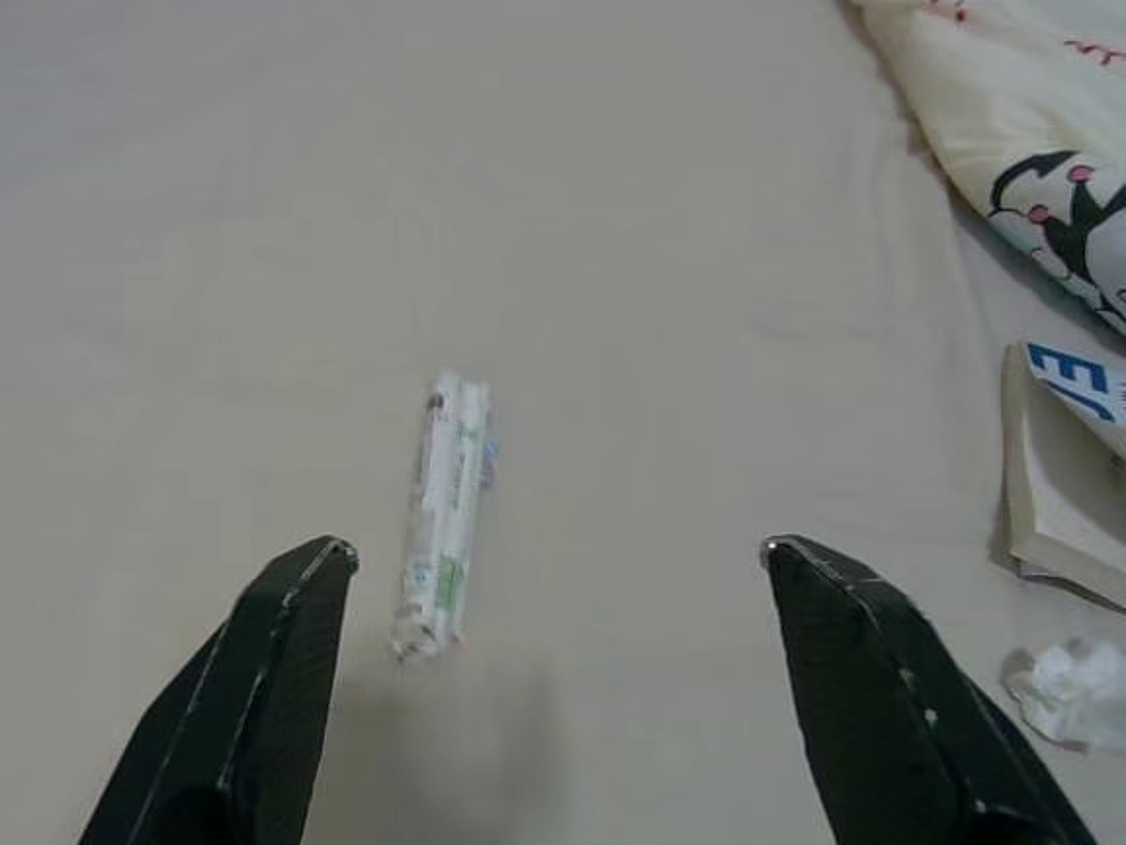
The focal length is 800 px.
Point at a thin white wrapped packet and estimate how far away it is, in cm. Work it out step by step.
Position in the image: (442, 513)
Opposite edges: (409, 513), (476, 524)
Size in the image = √((476 - 409)² + (524 - 513)²) = 68 px
Physical size ≈ 3.2 cm
Distance = focal length × physical size / size in the image = 800 × 3.2 / 68 = 37.6 cm
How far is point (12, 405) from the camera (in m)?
0.397
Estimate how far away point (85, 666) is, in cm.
33.4
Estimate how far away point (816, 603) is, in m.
0.099
